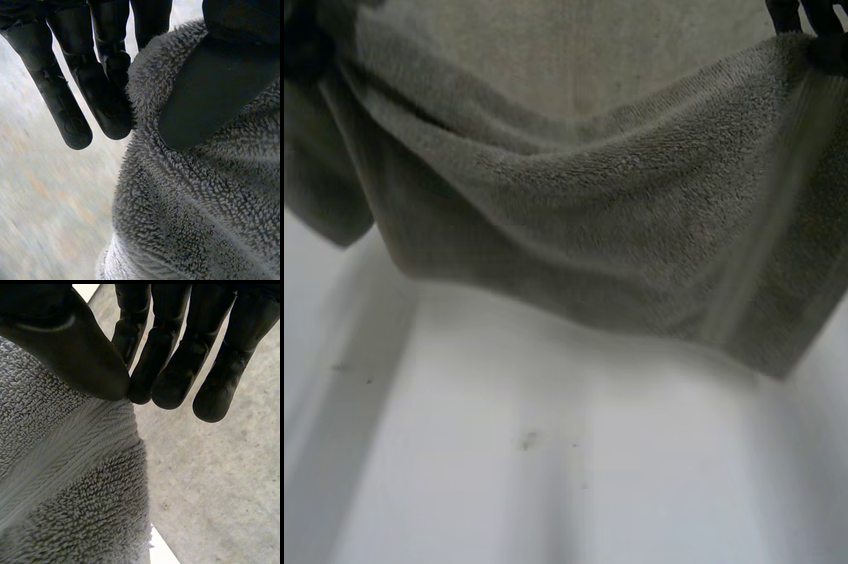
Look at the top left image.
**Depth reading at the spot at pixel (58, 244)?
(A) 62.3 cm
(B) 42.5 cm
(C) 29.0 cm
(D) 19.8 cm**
A

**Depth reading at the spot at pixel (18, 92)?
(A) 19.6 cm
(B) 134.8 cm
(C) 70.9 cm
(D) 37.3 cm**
C

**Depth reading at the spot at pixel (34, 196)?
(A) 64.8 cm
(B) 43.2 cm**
A

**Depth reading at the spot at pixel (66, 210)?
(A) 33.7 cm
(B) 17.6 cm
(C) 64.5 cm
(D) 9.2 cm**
C

